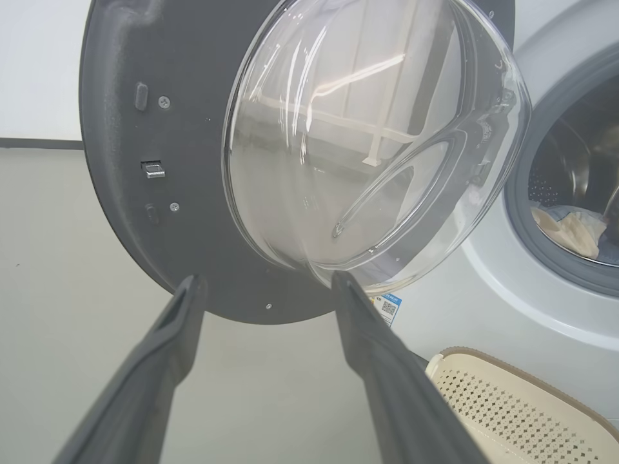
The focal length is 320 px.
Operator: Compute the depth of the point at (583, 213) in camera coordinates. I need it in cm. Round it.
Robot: 56 cm
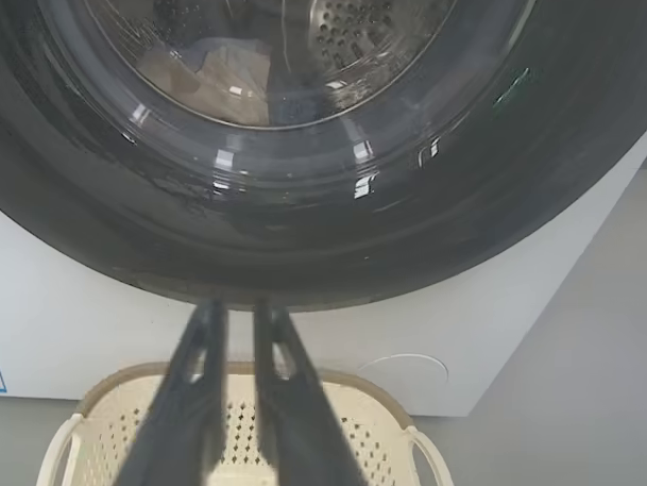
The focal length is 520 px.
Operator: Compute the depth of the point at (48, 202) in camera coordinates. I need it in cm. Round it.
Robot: 32 cm
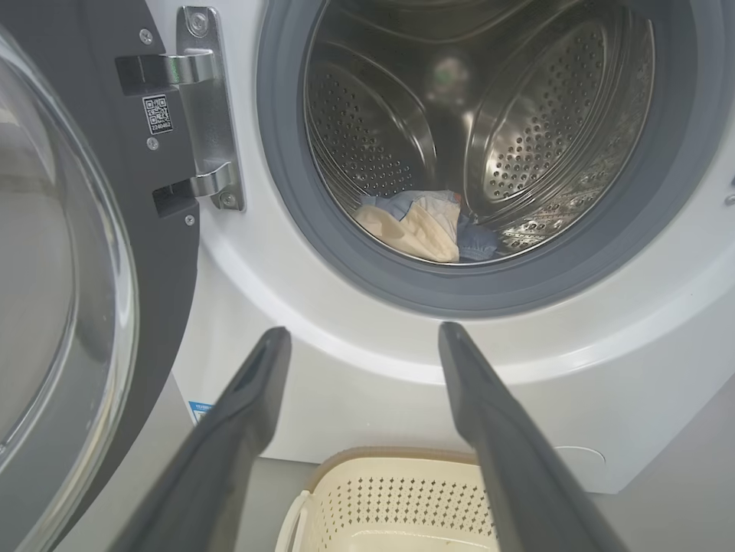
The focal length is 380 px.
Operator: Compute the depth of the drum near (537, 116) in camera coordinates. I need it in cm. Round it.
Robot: 52 cm
